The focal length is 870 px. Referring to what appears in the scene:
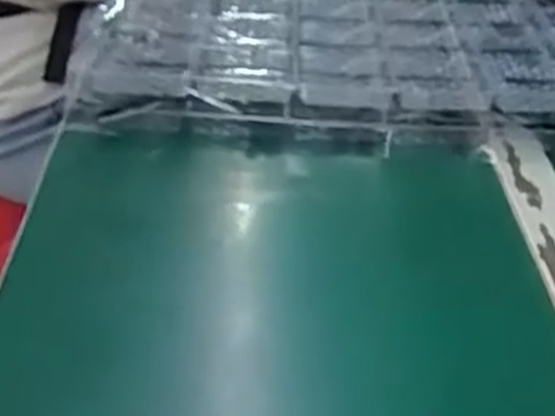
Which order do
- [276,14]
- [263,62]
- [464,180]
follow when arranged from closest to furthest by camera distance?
[464,180] → [263,62] → [276,14]

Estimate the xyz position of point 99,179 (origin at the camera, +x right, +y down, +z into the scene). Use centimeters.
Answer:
(-12.7, -2.1, 63.7)

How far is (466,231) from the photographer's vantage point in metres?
0.571

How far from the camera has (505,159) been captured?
61.4 cm

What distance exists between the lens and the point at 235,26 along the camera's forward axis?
72.8cm

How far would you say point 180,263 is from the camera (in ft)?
2.116

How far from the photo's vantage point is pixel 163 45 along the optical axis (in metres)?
0.691

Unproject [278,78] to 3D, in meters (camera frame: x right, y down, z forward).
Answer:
(0.001, -0.093, 0.627)

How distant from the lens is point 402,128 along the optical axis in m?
0.607

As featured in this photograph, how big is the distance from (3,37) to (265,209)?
591 mm

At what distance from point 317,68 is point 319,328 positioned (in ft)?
0.648

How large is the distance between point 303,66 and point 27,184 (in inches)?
23.77

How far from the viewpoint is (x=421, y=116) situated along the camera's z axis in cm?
60.4

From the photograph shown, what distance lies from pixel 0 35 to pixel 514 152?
70.2 cm

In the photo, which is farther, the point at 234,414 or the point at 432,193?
the point at 234,414

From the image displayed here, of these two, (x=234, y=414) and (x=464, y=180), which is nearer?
(x=464, y=180)

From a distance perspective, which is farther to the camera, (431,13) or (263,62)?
(431,13)

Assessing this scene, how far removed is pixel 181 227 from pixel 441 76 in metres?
0.224

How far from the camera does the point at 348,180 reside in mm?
606

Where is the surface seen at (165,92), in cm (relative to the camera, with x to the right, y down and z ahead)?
(-7.9, -8.2, 62.2)

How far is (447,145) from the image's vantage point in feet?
2.007

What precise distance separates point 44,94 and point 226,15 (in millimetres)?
398

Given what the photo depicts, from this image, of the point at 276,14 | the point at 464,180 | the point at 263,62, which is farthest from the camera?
the point at 276,14
